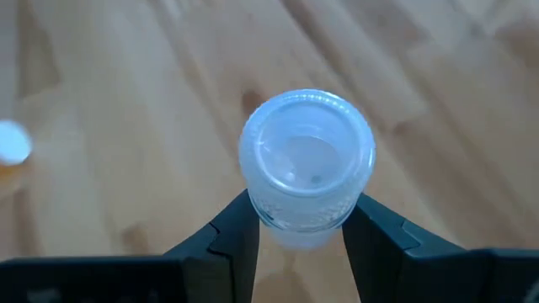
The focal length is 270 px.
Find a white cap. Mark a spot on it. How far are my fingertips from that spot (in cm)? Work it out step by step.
Where the fingertips would meet: at (301, 197), depth ≈ 10.9 cm
White cap: at (15, 142), depth ≈ 17.0 cm
Ahead = object depth - fingertip depth = 17.0 - 10.9 = 6.1 cm
Right of the fingertips ≈ -17.4 cm
Down from the fingertips ≈ -2.4 cm
Straight-line distance = √(ahead² + right² + down²) = √(6.1² + (-17.4)² + (-2.4)²) = 18.6 cm
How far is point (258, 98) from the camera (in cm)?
19.8
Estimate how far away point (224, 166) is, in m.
0.180
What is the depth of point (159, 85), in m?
0.204
